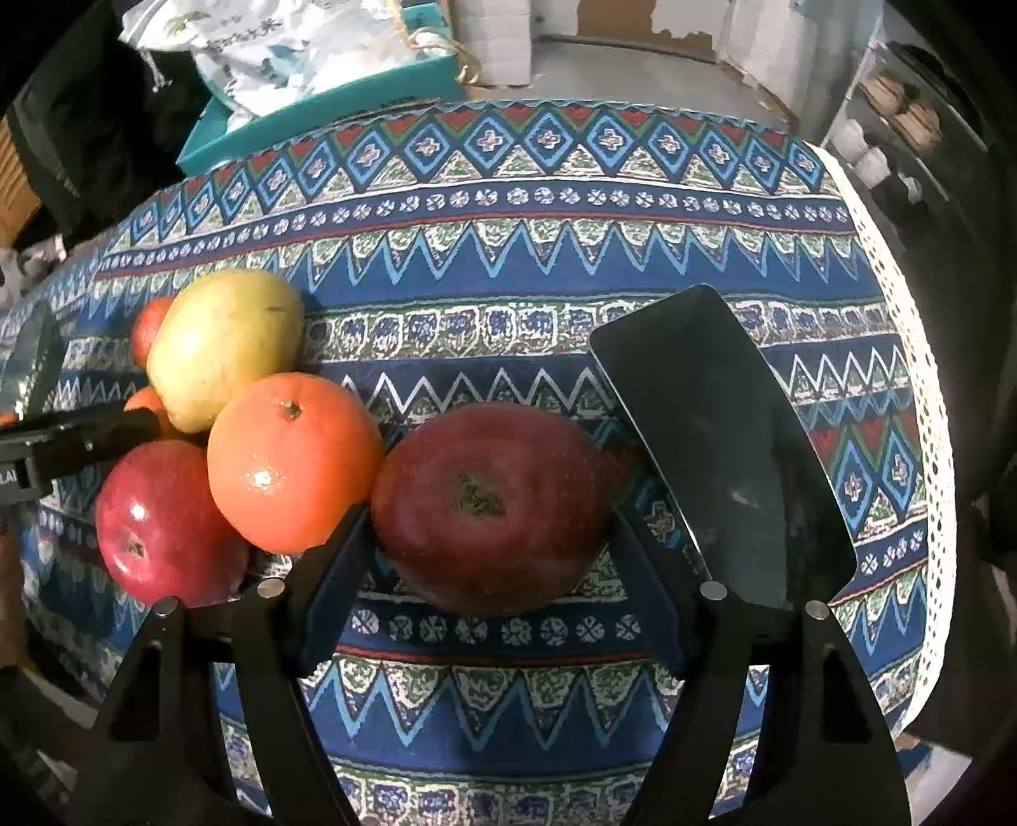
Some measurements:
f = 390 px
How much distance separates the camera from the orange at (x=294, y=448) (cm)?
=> 10
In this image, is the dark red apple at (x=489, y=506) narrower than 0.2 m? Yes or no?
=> Yes
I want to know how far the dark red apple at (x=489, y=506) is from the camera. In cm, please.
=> 9
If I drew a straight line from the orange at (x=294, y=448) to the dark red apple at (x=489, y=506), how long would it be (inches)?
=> 2
